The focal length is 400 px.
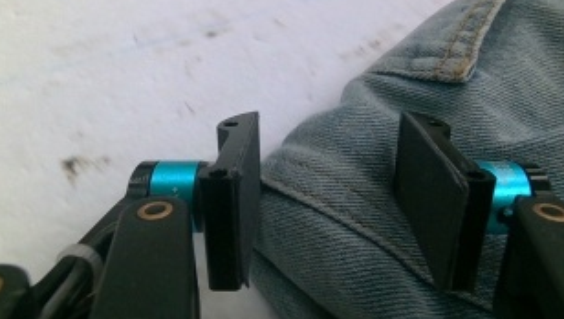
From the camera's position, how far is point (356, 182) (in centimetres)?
10.3

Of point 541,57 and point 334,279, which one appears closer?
point 334,279

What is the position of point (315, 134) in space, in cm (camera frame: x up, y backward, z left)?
(0.8, -12.0, -1.0)

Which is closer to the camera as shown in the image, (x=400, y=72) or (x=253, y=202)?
(x=253, y=202)

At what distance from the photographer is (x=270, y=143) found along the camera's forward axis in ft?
0.44

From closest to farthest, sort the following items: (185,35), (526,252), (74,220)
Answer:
(526,252)
(74,220)
(185,35)

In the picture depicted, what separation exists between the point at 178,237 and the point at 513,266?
0.189 ft

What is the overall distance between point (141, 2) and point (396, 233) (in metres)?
0.14

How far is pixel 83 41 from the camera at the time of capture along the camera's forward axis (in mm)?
148

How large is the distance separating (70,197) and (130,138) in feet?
0.08

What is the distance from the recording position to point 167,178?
8.3 cm

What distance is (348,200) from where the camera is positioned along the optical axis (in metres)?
0.10

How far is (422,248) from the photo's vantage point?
8.9cm

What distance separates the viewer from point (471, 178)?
0.07 metres

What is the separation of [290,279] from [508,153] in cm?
6.8

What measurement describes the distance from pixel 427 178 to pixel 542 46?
0.273 feet

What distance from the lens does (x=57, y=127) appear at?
127mm

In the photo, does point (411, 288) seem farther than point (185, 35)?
No

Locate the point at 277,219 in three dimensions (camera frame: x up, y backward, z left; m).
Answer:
(-0.015, -0.101, 0.001)

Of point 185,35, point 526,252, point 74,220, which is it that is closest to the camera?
point 526,252

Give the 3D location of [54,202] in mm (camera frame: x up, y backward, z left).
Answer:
(-12, -114, 64)

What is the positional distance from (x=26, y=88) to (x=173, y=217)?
96 millimetres

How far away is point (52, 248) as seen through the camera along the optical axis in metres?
0.11
